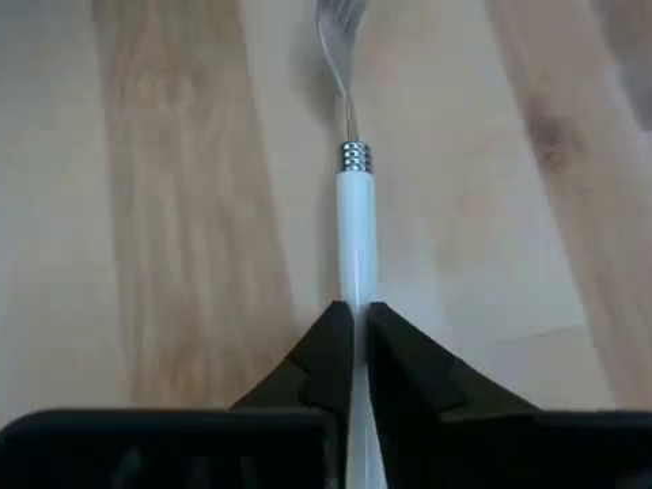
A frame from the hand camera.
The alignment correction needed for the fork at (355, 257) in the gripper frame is 1 mm left and 16 mm up.
